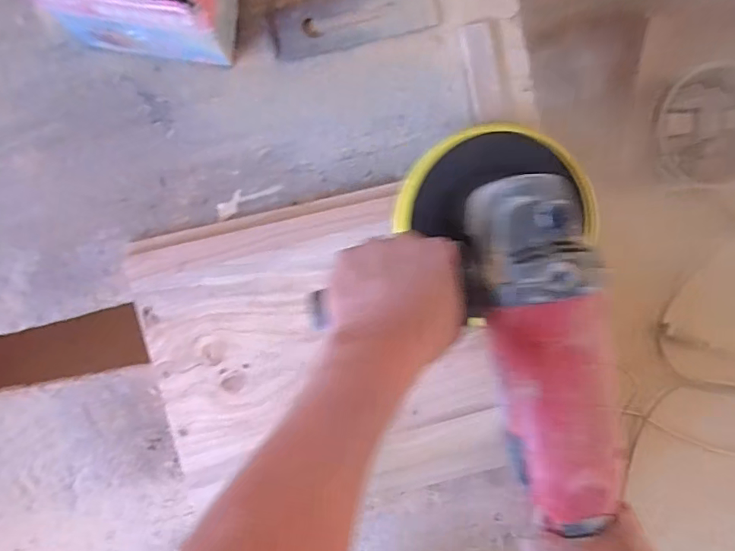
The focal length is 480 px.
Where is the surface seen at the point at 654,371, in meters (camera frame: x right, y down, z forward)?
(0.735, 0.250, 1.231)

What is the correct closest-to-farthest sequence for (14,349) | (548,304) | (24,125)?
1. (548,304)
2. (24,125)
3. (14,349)

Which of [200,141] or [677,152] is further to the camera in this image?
[677,152]

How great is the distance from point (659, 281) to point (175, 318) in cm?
120.3

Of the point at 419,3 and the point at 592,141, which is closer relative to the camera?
the point at 419,3

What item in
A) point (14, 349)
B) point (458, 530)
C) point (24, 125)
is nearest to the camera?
point (24, 125)

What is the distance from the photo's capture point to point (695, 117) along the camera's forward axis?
1.133m

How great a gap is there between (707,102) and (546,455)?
1.123m

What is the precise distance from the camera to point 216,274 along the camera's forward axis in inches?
17.05

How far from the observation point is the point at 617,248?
3.914 feet

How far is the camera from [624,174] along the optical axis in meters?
1.156

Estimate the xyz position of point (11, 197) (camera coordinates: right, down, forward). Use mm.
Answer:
(-329, -71, 434)

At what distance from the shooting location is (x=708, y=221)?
120.3 centimetres

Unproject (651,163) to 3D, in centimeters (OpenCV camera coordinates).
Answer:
(65.8, -25.6, 115.5)

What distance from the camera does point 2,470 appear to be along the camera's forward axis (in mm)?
439

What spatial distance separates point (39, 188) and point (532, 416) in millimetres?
472

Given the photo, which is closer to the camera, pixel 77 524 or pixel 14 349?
pixel 77 524

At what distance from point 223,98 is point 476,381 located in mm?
354

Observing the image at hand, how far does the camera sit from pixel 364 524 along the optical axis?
0.471 m

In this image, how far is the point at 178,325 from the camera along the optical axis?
0.428m

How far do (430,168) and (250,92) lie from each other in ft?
0.576

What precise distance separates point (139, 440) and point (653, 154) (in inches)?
47.67

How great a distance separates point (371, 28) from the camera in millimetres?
447
